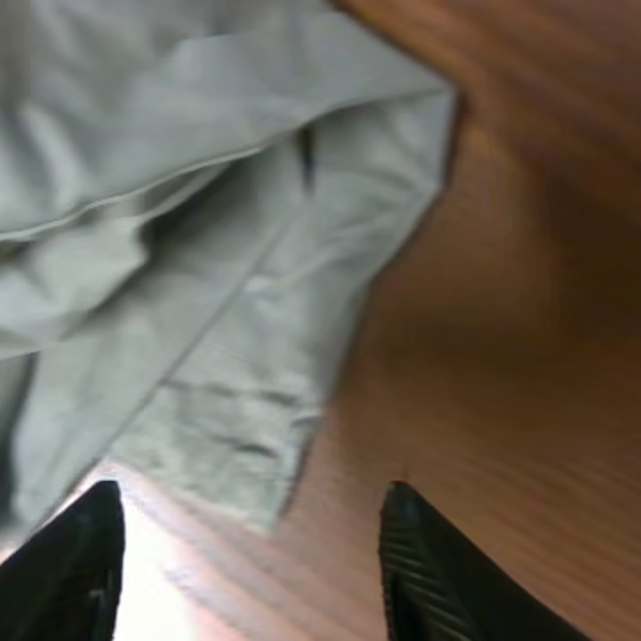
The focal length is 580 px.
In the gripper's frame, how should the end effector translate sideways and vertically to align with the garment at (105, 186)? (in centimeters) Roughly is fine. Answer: left 3 centimeters / up 5 centimeters
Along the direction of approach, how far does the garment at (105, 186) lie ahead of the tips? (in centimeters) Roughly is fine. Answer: 5 centimeters
